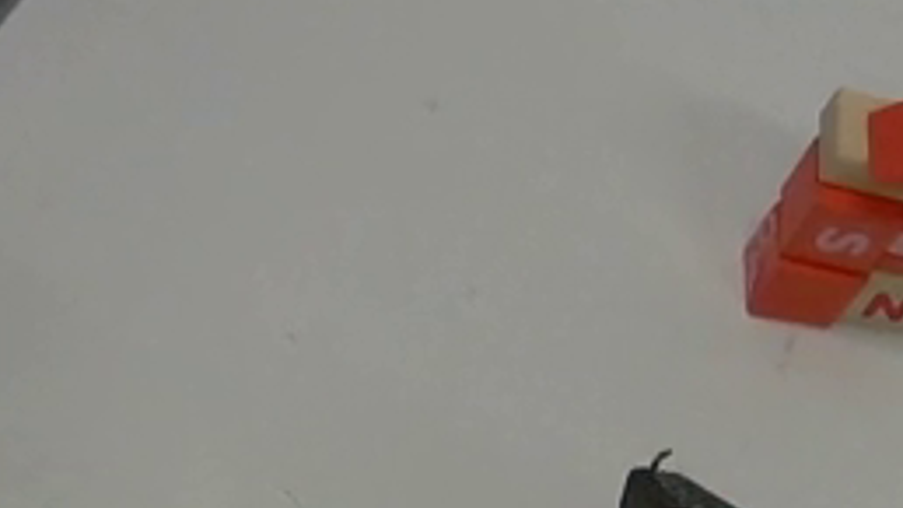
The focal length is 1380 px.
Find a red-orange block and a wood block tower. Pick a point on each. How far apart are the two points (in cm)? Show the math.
Red-orange block: at (789, 289), depth ≈ 46.1 cm
Wood block tower: at (890, 208), depth ≈ 42.8 cm
Offset in the image plane ≈ 3.1 cm
Depth offset = 46.1 − 42.8 = 3.3 cm
Straight-line distance = √(offset in the image plane² + depth offset²) = √(3.1² + 3.3²) = 4.5 cm
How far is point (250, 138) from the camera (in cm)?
49.1
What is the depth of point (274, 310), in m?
0.456
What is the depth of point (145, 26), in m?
0.513
